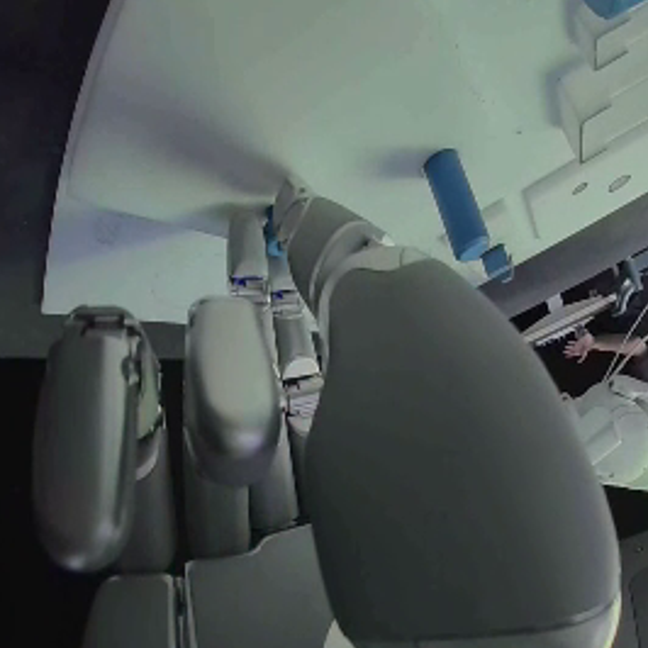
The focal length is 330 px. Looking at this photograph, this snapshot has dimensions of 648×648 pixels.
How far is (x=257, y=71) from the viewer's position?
0.09m

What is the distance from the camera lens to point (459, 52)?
9.4 centimetres

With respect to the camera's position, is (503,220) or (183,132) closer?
(183,132)

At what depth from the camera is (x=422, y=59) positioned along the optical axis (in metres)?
0.10

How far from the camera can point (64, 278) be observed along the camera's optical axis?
0.15 meters

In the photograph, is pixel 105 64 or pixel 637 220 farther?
pixel 637 220

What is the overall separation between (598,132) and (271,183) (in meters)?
0.16

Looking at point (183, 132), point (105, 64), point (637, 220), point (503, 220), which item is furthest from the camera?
point (637, 220)

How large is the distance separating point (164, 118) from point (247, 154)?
33 millimetres

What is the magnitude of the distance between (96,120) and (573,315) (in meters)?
1.76

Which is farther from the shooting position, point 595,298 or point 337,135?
point 595,298

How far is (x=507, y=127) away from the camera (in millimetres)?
131

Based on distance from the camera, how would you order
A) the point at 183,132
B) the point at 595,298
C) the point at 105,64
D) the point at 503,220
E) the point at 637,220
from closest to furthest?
the point at 105,64 < the point at 183,132 < the point at 503,220 < the point at 637,220 < the point at 595,298

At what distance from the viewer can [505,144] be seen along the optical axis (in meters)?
0.14

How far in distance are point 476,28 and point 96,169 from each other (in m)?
0.13

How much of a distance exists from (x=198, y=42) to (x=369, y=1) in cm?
4.8

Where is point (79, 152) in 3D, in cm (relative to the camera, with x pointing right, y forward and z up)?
(-7.9, 8.4, 4.4)

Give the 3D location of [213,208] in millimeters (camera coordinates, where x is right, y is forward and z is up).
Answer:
(-47, 130, 38)

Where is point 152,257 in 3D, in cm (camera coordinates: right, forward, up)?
(-9.1, 16.0, 2.8)

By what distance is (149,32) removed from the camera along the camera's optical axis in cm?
6.5

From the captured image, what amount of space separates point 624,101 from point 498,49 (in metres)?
0.08

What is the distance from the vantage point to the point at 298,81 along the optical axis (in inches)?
3.73

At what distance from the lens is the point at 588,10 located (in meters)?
0.07
